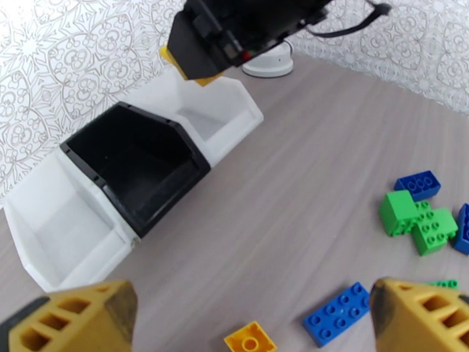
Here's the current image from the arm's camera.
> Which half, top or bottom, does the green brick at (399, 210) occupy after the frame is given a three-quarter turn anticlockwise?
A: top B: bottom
B
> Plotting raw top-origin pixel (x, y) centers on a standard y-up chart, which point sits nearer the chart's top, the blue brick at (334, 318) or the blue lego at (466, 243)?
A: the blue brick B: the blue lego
A
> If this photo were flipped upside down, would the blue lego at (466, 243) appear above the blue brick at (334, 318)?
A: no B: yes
A
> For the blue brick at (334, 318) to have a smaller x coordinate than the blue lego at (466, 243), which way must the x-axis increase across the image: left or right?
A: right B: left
A
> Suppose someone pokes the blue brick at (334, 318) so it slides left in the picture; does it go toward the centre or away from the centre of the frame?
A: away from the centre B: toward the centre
B
